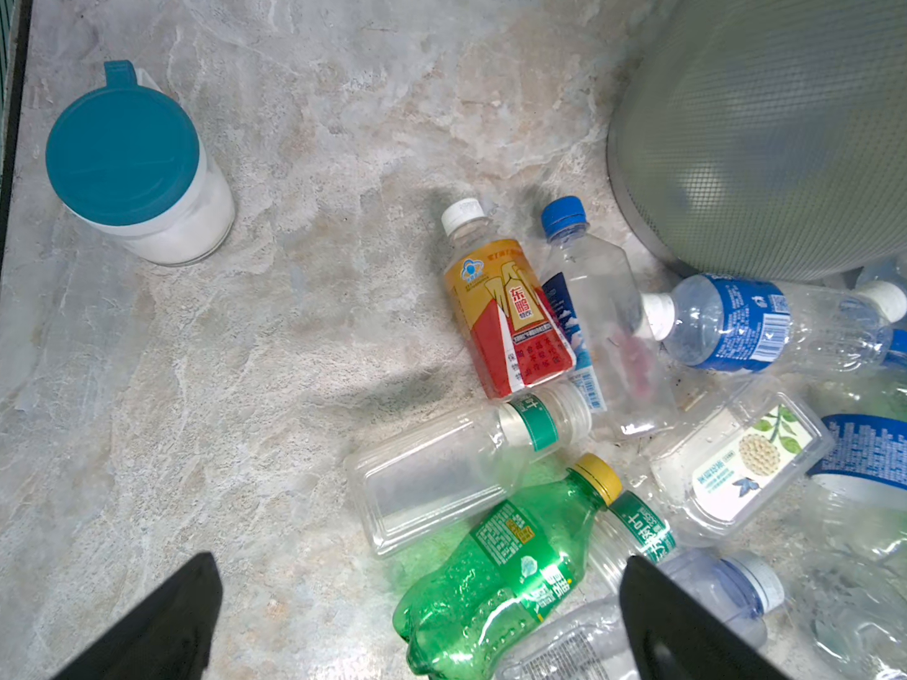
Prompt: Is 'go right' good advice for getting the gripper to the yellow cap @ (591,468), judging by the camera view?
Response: yes

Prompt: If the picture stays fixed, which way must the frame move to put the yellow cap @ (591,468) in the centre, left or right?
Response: right

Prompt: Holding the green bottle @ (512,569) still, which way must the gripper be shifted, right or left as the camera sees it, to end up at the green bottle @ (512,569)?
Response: right

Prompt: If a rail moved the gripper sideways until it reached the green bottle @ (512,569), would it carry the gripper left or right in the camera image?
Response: right

